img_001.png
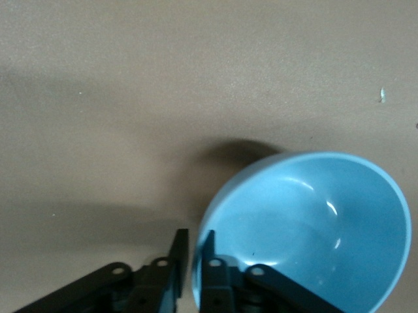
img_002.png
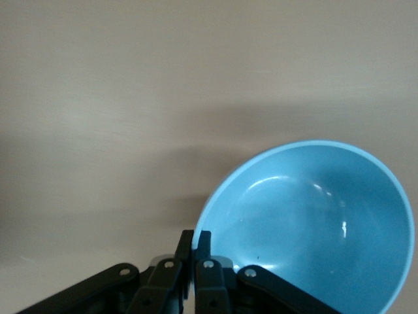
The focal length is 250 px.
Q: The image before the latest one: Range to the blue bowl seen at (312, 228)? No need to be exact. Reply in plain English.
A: 7 inches or so.
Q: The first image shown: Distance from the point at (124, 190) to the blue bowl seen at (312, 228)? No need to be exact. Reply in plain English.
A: approx 5 inches
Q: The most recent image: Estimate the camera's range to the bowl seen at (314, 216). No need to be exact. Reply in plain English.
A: It's 7 inches away.
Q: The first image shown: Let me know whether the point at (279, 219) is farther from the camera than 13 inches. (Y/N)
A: N
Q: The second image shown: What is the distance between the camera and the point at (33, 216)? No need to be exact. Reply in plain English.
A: Close to 9 inches.
